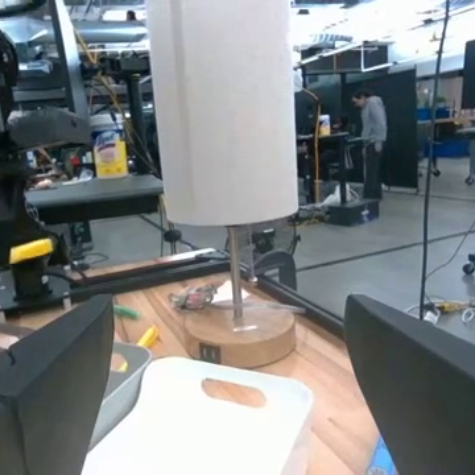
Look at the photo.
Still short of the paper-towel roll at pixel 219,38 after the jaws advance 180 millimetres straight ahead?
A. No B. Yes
B. Yes
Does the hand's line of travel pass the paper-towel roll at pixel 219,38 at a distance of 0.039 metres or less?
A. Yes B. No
B. No
